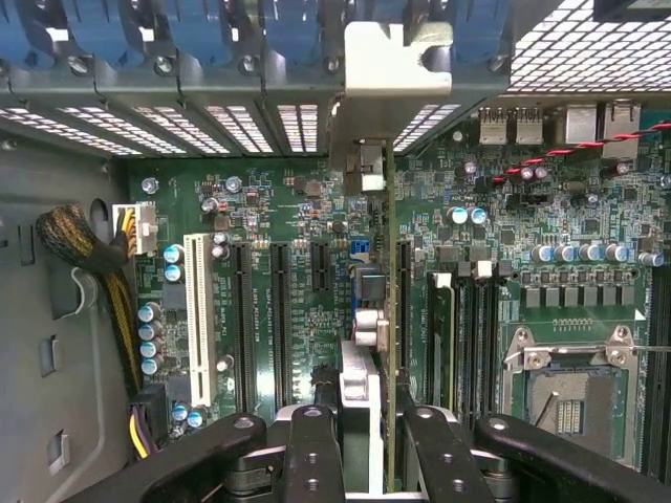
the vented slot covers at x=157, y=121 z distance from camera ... 5 in
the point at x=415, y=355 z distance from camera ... 9 in
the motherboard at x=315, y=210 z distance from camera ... 8 in
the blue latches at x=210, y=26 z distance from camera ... 3 in
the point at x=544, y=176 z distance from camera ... 8 in
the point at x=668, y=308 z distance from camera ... 9 in
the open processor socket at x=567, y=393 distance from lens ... 9 in
